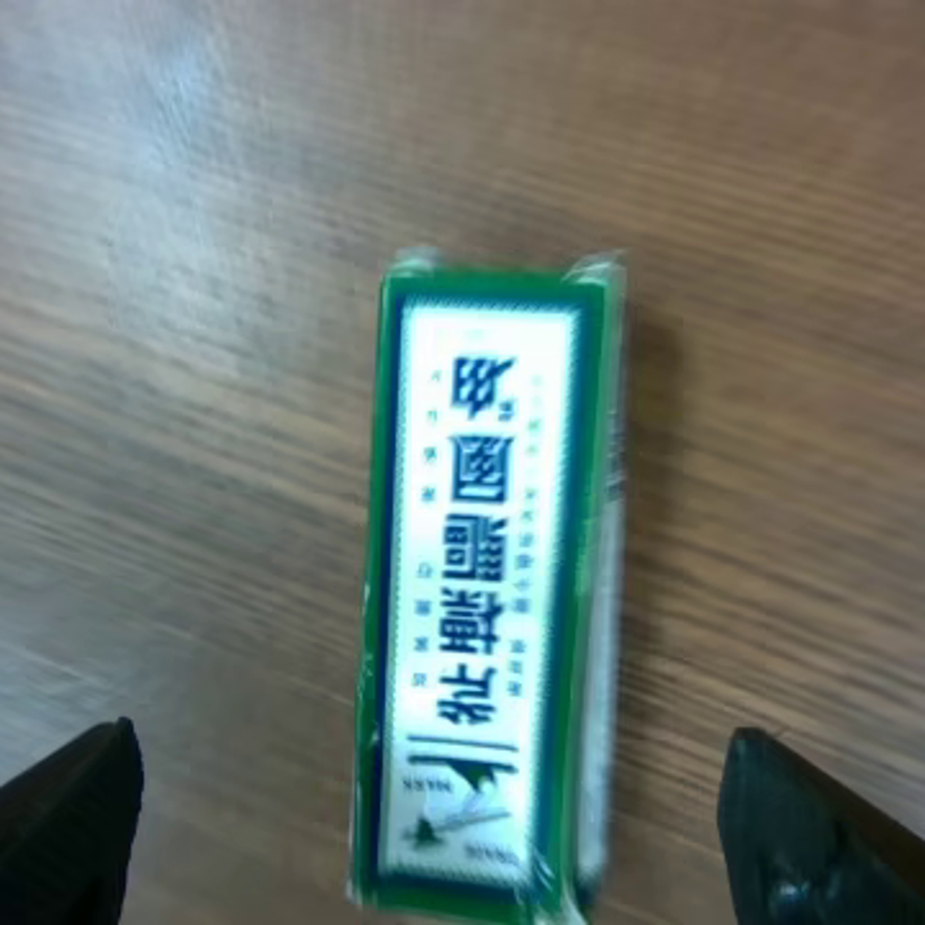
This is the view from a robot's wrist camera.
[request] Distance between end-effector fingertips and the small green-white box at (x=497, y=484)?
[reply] 3.8 cm
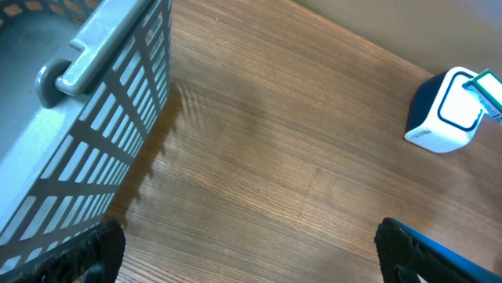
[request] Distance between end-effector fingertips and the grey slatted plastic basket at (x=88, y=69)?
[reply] 9.4 cm
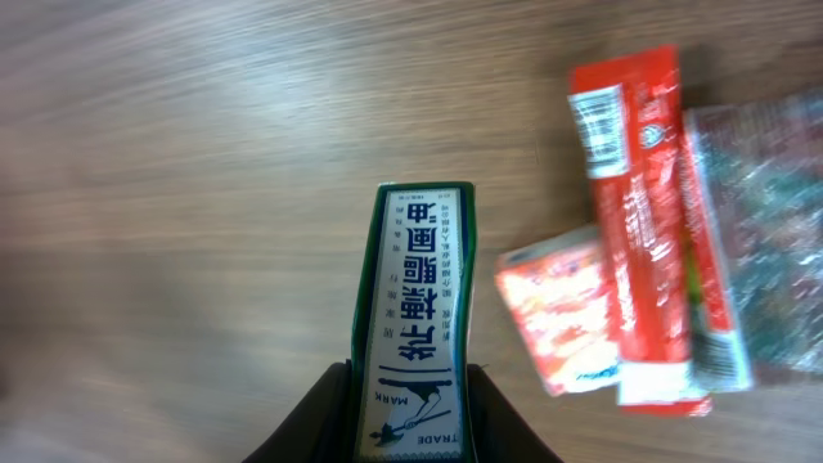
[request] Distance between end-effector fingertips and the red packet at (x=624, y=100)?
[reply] 13.1 cm
